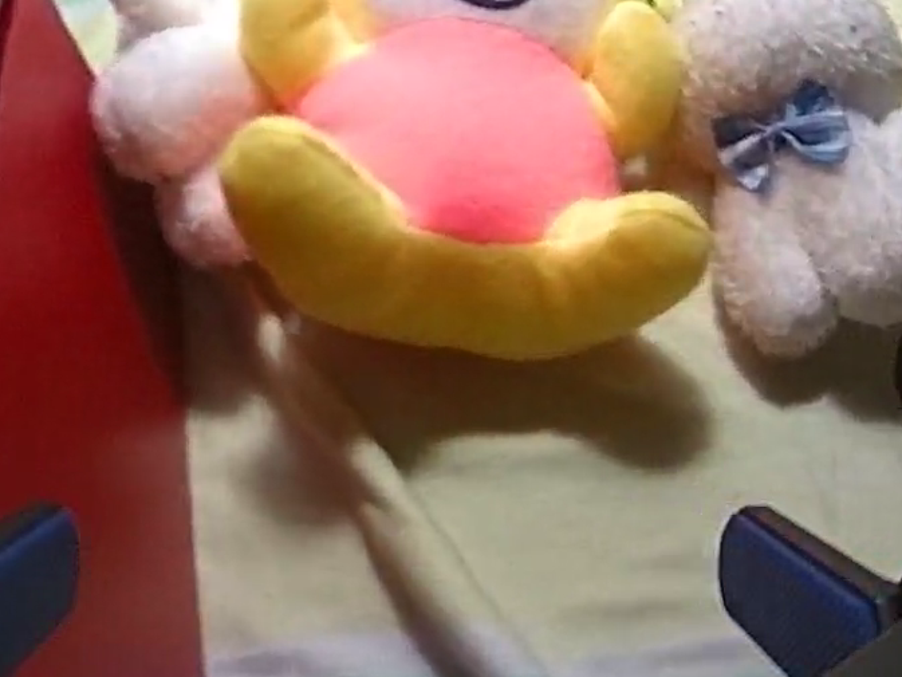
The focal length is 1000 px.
If the blue bow is tapped gently on its left side as the camera sees it, so it shifts a bit, are the pink belly and the blue bow closer together or further apart afterwards?

further apart

To line the blue bow up vertically with the pale pink plush in the picture, must the blue bow slide to the right?

no

Going straight to the pale pink plush from the pink belly, does the wrist move toward the image's right or left side?

left

